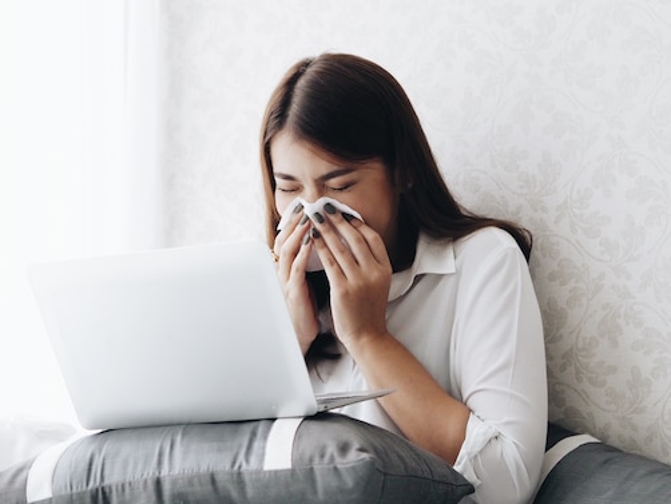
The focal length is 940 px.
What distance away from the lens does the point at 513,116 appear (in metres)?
1.58

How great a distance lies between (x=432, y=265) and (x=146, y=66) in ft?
3.10

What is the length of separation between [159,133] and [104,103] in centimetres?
16

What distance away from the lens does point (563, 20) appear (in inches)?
59.5

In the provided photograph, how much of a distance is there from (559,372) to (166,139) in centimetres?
108

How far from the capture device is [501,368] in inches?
52.2

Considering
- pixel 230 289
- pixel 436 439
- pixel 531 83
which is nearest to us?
pixel 230 289

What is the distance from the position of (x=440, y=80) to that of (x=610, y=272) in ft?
1.57

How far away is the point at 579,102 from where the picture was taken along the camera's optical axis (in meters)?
1.49

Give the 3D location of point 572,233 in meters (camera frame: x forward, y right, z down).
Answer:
(1.49, 0.38, -0.03)

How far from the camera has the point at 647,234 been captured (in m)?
1.41

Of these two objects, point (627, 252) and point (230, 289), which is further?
point (627, 252)

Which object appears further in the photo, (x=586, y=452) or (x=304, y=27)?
(x=304, y=27)

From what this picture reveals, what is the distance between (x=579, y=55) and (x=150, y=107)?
1008mm

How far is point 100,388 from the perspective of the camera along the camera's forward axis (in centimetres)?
118

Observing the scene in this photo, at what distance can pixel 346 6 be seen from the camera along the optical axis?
184 cm

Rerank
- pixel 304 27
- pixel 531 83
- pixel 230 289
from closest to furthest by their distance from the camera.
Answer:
pixel 230 289, pixel 531 83, pixel 304 27

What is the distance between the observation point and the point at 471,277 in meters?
1.43

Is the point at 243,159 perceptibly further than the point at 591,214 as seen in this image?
Yes

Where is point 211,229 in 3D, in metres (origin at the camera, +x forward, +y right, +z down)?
(2.05, -0.27, -0.05)

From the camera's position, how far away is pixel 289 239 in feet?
4.92

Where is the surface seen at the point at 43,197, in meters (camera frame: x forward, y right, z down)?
(1.86, -0.58, -0.11)

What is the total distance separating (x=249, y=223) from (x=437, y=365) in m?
0.66
